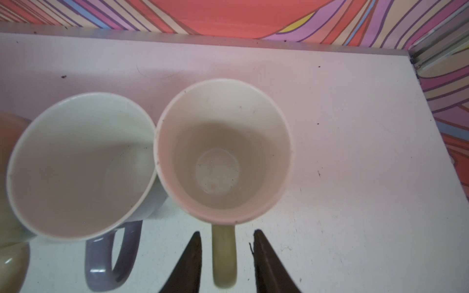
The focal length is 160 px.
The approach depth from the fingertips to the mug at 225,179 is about 0.092 metres.
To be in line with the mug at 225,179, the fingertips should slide 0.003 metres to the left.
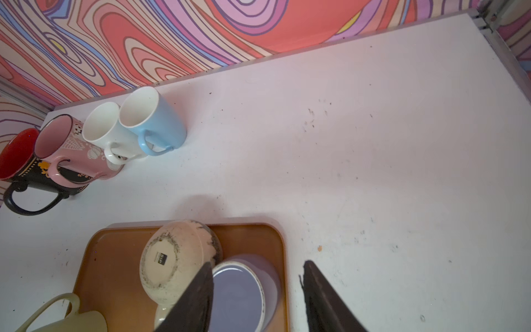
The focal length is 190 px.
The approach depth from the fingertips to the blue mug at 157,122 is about 0.263 metres.
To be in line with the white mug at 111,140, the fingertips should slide 0.265 metres to the left.
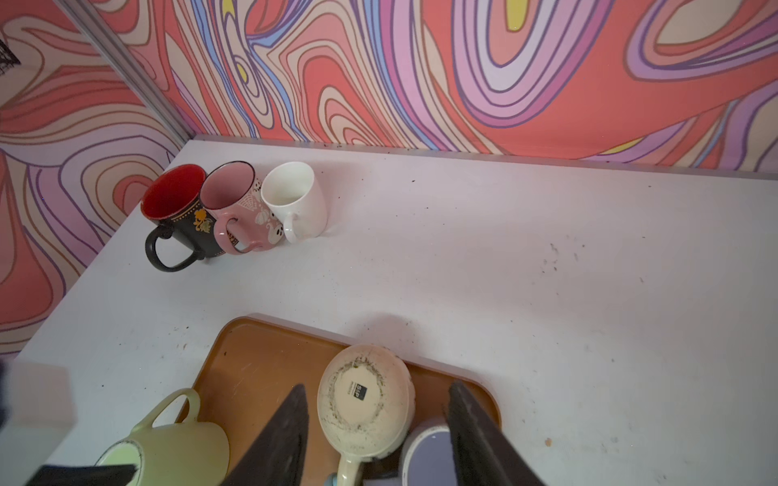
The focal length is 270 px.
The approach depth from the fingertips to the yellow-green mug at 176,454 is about 0.093 metres.
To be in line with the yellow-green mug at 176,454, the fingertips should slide 0.203 metres to the left.
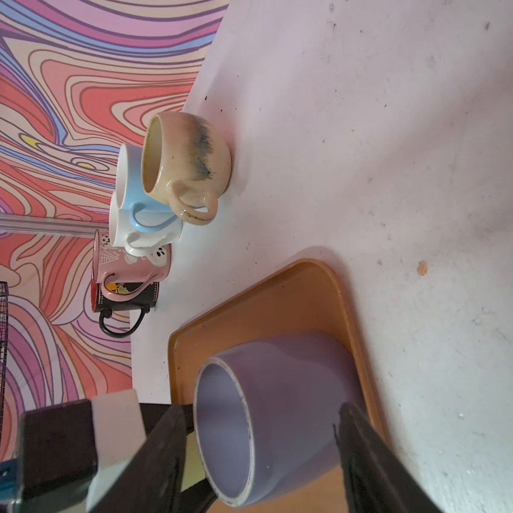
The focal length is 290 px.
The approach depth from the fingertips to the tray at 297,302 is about 0.143 metres.
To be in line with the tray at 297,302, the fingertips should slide 0.031 metres to the right.
